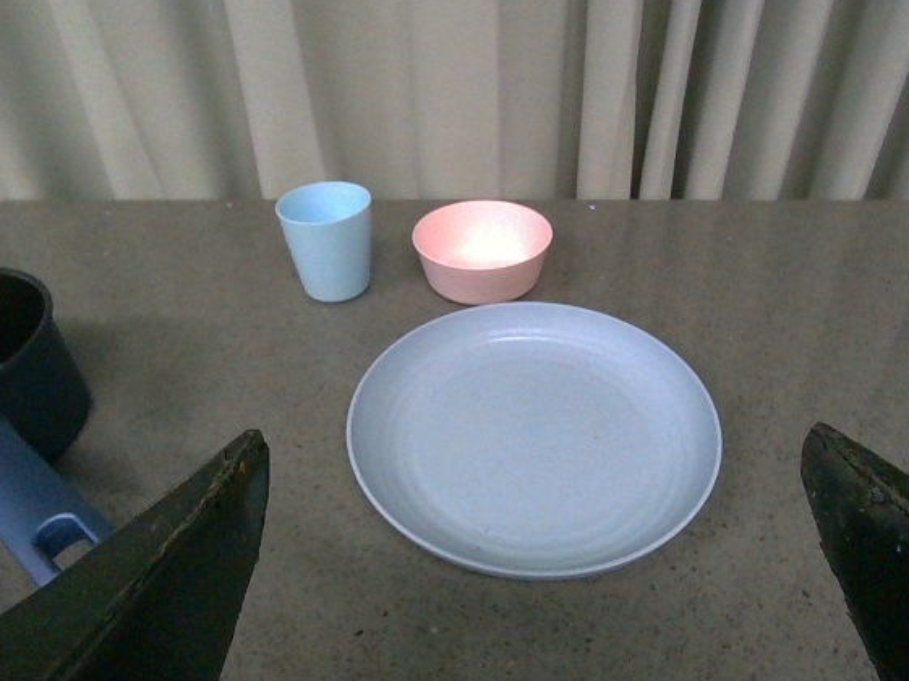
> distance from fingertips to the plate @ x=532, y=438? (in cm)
Around 31.5 centimetres.
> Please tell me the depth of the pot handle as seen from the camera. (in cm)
Around 26.3 centimetres.
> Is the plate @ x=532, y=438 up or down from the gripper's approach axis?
Down.
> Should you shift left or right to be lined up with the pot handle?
Left.
